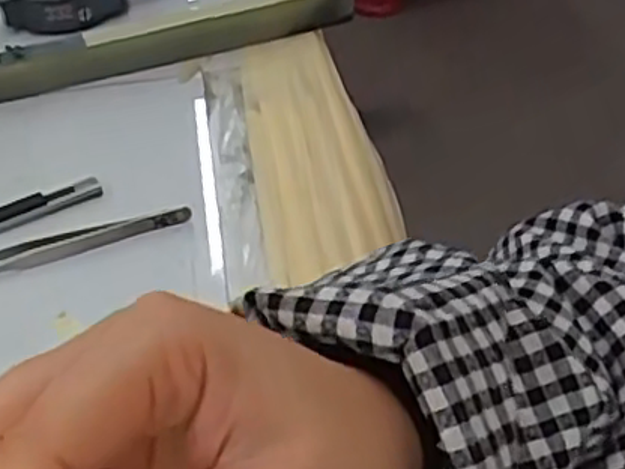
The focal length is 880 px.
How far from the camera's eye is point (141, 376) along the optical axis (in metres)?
0.18

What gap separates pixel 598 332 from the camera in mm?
317

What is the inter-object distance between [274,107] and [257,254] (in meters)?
0.12

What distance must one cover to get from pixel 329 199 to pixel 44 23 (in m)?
0.27

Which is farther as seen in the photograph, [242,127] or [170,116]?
[170,116]

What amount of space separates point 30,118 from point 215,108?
0.12 meters

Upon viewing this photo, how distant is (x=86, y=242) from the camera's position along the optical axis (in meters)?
0.41

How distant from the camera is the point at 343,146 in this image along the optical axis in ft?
1.50

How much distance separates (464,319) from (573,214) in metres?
0.15

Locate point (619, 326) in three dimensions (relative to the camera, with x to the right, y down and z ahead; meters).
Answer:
(0.102, 0.031, 0.312)

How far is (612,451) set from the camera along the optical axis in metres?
0.30

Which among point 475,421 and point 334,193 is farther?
point 334,193

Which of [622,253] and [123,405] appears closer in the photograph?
[123,405]

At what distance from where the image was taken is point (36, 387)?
0.18m

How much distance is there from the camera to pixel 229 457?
19.2 cm

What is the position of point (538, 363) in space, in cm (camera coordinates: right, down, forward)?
(6.6, 3.8, 27.2)

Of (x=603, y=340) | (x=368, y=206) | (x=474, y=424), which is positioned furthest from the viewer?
(x=368, y=206)

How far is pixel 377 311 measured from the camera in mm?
226

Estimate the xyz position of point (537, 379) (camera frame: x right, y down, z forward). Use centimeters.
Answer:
(6.5, 4.3, 27.0)

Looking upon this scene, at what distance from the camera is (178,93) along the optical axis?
531 mm

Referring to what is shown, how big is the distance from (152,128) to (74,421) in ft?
1.28

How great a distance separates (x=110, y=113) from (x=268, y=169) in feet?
0.47

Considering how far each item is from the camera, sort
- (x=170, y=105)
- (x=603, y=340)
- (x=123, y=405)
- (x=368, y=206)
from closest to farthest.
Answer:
1. (x=123, y=405)
2. (x=603, y=340)
3. (x=368, y=206)
4. (x=170, y=105)
